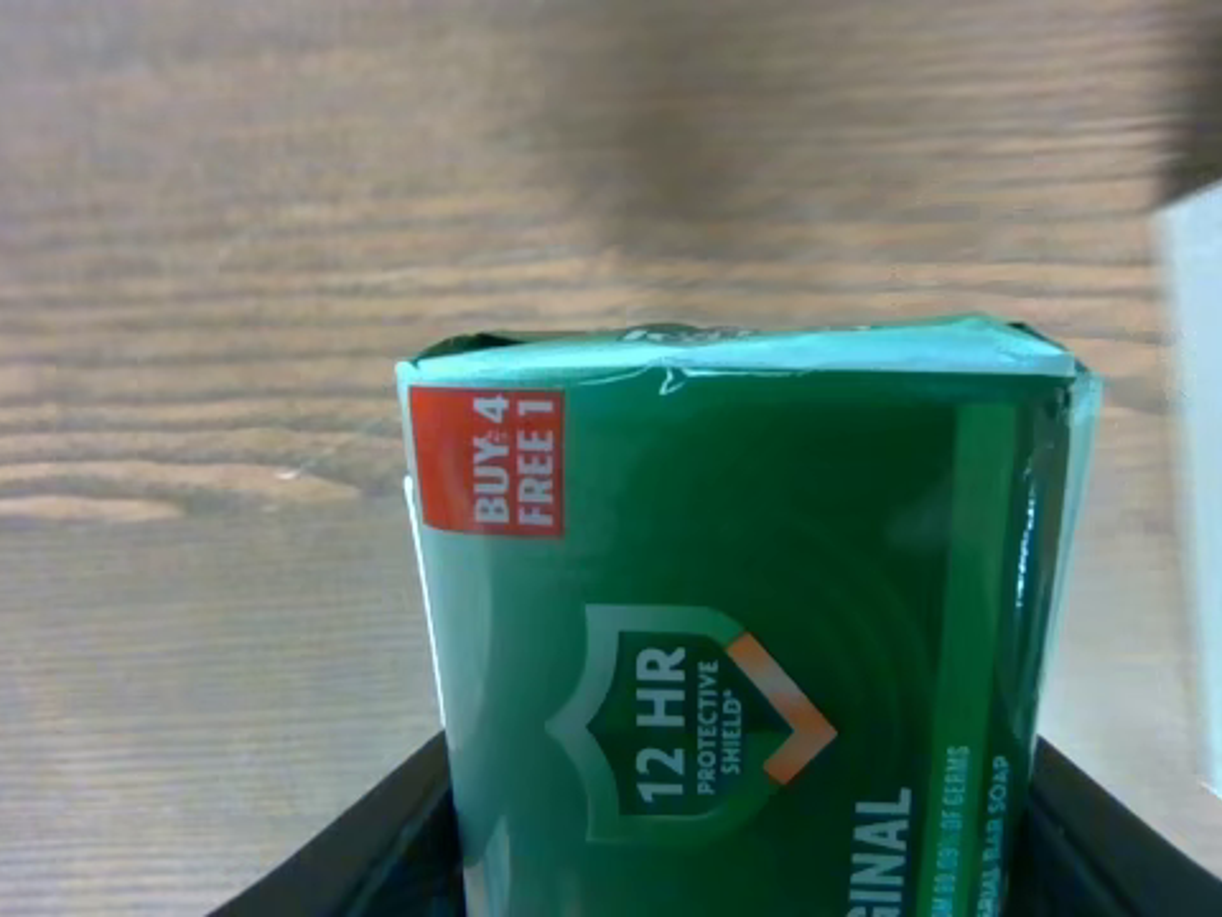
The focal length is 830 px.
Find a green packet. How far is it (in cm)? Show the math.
Pixel: (744, 518)
Endpoints: (430, 631), (1053, 615)
Size in pixels = √((1053 − 430)² + (631 − 615)²) = 623 px
True size ≈ 5.1 cm
Distance from the camera = focal length × true size ÷ size in pixels = 830 × 5.1 ÷ 623 = 6.8 cm
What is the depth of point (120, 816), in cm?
27.8
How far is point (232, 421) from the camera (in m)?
0.267
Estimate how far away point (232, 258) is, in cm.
26.3
